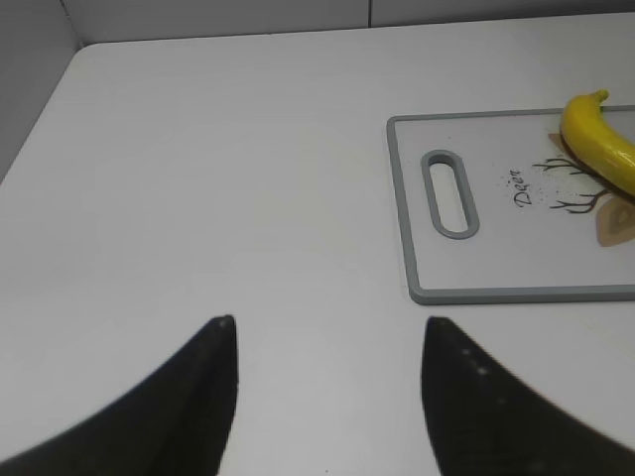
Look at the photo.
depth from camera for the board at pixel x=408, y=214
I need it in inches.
Looks like 17.2 in.
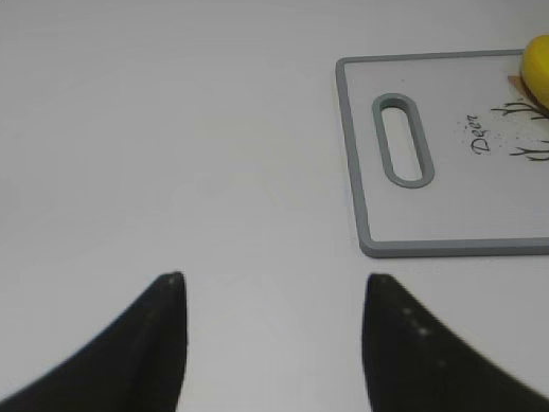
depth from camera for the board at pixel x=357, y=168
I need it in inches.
Looks like 17.1 in.
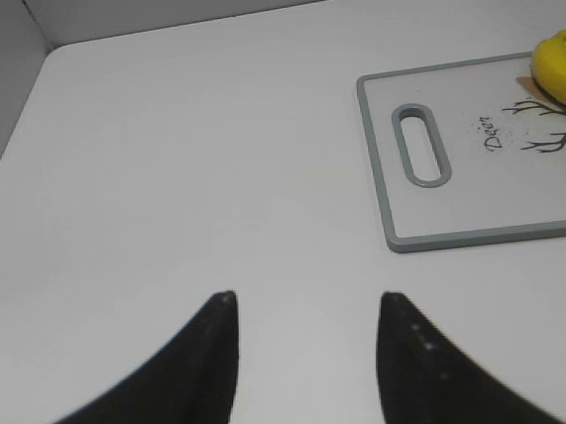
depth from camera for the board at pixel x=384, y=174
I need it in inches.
Looks like 17.1 in.
